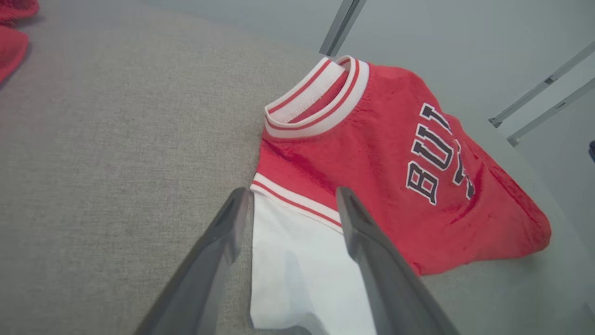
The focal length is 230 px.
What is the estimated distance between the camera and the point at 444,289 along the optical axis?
0.202 m

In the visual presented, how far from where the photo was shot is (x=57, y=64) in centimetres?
17.8

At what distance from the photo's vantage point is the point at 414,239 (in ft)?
0.708

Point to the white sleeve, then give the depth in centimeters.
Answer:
(297, 260), 16.3 centimeters

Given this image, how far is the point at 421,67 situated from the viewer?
2.613 feet

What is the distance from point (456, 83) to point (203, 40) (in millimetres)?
980

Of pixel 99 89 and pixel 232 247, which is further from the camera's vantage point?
pixel 99 89

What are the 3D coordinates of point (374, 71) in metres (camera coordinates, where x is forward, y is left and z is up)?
(0.192, -0.065, 0.090)

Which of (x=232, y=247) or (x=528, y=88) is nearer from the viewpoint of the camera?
(x=232, y=247)

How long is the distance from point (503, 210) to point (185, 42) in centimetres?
44.0

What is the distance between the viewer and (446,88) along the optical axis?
894mm

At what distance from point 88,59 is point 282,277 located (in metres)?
0.250

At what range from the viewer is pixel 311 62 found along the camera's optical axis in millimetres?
350

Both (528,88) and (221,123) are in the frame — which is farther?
(528,88)

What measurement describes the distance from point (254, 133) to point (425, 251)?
0.636 feet

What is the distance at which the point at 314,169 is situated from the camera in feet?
0.652

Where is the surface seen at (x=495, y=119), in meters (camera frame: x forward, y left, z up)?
(1.124, -1.001, 0.297)

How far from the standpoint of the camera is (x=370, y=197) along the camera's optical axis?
0.200 meters
